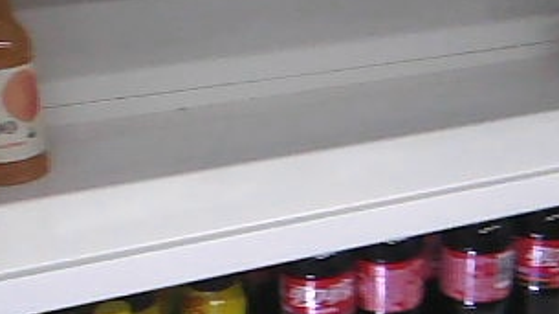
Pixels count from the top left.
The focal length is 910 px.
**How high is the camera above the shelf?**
about 31.9 cm

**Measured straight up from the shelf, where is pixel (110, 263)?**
about 0.0 cm

